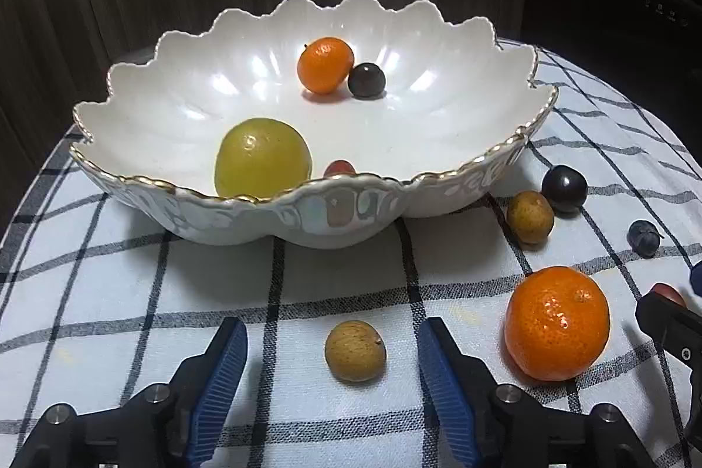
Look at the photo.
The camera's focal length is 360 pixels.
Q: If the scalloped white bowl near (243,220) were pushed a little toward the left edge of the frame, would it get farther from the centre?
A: yes
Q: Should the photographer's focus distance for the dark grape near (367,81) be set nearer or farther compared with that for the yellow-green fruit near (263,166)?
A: farther
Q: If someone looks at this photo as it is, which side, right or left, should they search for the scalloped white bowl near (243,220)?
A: left
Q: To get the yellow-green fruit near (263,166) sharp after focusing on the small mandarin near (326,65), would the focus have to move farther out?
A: no
